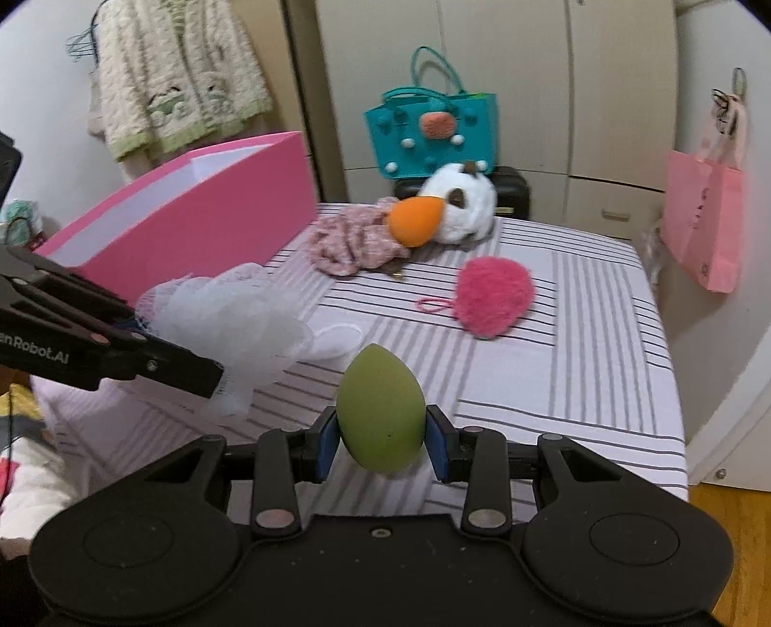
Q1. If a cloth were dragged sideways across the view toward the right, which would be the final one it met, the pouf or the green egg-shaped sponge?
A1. The green egg-shaped sponge.

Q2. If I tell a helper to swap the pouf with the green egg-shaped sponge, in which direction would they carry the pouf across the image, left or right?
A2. Right.

